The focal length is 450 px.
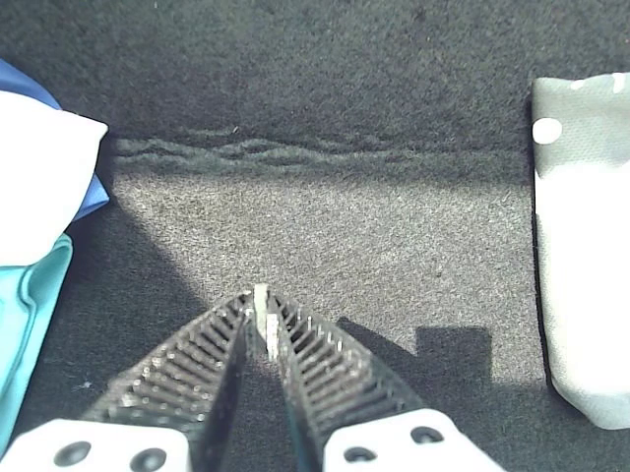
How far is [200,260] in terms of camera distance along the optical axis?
0.668ft

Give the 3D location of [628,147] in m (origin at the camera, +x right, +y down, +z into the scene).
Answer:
(0.138, -0.035, 0.191)

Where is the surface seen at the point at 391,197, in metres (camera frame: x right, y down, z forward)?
(0.038, -0.014, 0.197)

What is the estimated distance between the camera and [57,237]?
0.562 feet

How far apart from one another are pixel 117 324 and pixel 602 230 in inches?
8.84

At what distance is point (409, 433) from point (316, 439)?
16 mm

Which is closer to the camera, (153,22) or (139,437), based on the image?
(139,437)

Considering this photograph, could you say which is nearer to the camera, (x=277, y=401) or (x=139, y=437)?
(x=139, y=437)

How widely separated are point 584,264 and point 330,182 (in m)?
0.120

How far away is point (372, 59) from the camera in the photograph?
184 millimetres

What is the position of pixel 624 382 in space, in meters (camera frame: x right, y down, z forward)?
(0.155, 0.074, 0.216)

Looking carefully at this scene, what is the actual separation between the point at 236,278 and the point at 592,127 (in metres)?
0.166

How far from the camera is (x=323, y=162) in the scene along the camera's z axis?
0.635 ft

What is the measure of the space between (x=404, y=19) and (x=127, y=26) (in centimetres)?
11.0

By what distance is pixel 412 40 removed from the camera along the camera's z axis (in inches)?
7.17

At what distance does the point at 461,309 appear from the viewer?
0.209 m

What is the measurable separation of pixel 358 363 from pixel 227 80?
132 millimetres

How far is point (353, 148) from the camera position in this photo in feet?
0.631

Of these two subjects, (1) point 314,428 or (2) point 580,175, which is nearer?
(1) point 314,428

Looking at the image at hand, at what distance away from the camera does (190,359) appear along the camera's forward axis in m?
0.101

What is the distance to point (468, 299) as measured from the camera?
208mm
